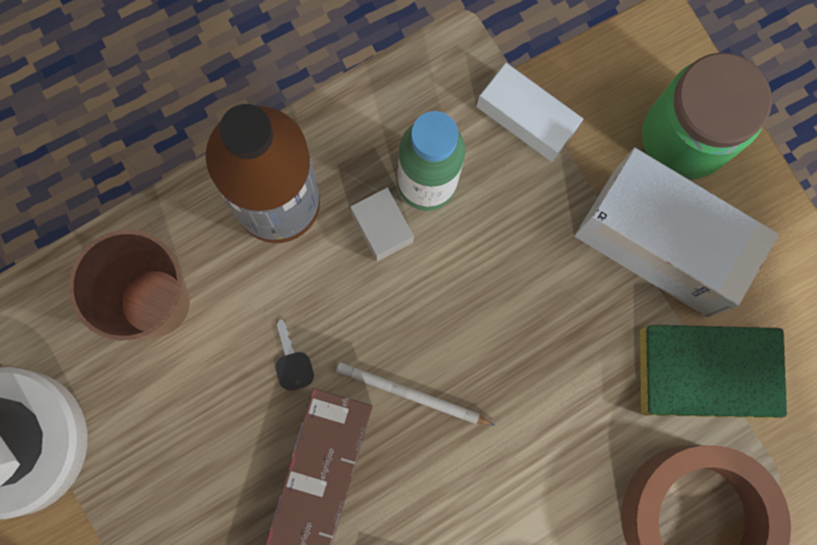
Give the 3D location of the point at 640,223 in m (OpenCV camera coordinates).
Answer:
(0.161, -0.034, 0.714)

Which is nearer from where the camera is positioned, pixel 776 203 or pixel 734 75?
pixel 734 75

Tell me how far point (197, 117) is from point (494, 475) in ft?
3.35

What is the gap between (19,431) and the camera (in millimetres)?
669

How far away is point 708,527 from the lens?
2.460 ft

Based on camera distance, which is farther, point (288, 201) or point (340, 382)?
point (340, 382)

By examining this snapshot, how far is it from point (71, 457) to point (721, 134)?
0.50 m

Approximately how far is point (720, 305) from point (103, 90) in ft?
3.83

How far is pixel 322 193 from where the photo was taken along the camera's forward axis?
30.85 inches

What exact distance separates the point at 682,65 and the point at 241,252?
373 millimetres

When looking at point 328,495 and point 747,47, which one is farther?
point 747,47

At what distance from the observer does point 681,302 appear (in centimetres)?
77.9

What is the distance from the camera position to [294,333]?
0.77 meters

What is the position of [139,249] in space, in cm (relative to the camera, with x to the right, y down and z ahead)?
(-18.7, -1.6, 71.8)

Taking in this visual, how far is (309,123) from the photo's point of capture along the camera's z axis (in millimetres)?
793

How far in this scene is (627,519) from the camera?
73.0 cm

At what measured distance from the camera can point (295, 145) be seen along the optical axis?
64.5 centimetres

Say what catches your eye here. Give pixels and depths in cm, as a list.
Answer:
- box (528,111): 76.9 cm
- bottle (264,172): 62.9 cm
